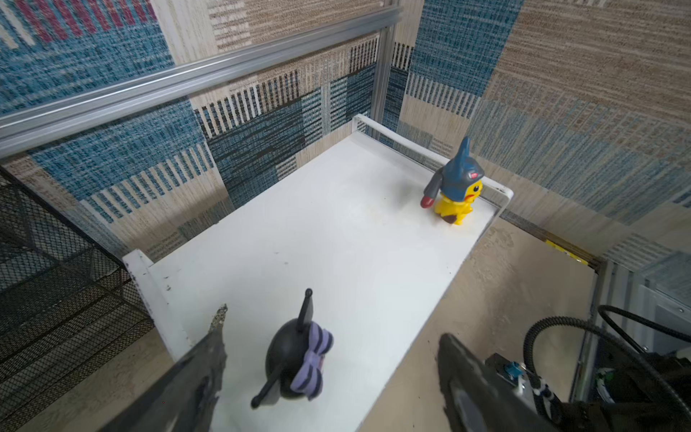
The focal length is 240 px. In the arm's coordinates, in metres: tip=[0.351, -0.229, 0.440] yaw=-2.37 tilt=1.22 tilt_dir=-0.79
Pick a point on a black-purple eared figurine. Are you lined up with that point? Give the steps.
Black-purple eared figurine: pixel (296, 362)
Spot straight below the gripper: (332, 391)
Gap right in the picture ≈ -0.017 m
Gap up in the picture ≈ 0.003 m
Picture right, in the arm's axes = (cos(yaw), sin(yaw)) = (cos(-2.37), sin(-2.37)) = (-0.717, -0.697)
Picture up, in the arm's axes = (-sin(yaw), cos(yaw)) = (0.697, -0.717)
Move = gap right × picture right + gap up × picture up = -0.017 × (-0.717, -0.697) + 0.003 × (0.697, -0.717) = (0.014, 0.010) m
New position = tip + move = (0.351, -0.229) + (0.014, 0.010) = (0.365, -0.219) m
Distance to move = √(0.014² + 0.010²) = 0.017 m
Lined up (within 0.02 m)? 0.017 < 0.02, so yes
